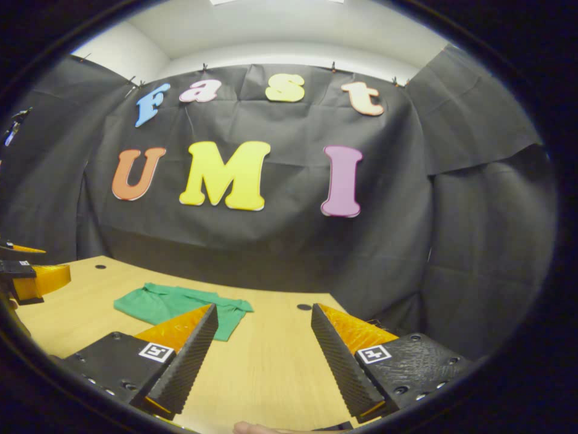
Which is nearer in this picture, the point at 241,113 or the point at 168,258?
the point at 168,258

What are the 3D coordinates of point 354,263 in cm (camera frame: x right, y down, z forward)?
(26.1, 20.0, 70.3)

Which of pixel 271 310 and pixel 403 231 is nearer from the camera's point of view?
pixel 271 310

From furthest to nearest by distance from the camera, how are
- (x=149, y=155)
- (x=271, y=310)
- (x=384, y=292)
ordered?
(x=149, y=155)
(x=384, y=292)
(x=271, y=310)

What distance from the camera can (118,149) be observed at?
0.713 meters

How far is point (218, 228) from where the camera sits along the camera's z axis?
0.682 meters

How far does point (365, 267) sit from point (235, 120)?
0.905 meters

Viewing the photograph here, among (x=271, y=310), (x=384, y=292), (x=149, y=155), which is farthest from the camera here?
(x=149, y=155)

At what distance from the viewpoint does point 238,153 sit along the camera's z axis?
2.386 ft

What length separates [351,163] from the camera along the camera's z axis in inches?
27.25

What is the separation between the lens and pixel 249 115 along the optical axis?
0.766m

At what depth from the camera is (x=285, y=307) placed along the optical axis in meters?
0.583

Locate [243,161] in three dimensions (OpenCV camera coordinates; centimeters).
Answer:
(-17.6, -25.2, 72.1)

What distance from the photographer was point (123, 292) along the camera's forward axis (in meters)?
0.415

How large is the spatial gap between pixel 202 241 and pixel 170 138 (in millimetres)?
608

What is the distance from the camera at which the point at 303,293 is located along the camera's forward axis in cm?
71.4

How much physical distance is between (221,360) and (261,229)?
0.502 metres

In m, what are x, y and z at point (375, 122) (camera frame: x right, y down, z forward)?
(0.422, -0.505, 0.743)

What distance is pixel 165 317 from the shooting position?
14.41 inches

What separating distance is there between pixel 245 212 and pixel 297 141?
389 millimetres

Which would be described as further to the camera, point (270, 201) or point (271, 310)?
point (270, 201)

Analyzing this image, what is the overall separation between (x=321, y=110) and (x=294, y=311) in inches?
37.37

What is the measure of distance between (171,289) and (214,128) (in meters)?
0.785
